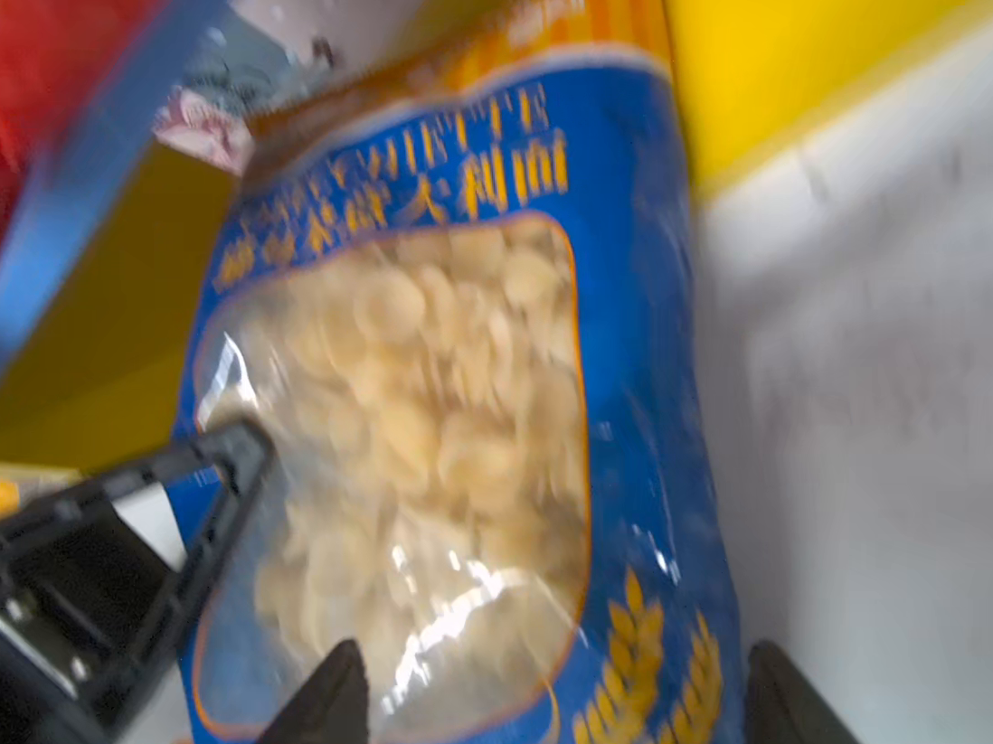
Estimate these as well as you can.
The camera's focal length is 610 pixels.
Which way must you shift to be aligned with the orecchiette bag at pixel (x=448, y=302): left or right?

left

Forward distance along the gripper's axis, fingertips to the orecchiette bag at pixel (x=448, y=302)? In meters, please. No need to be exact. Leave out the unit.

0.09

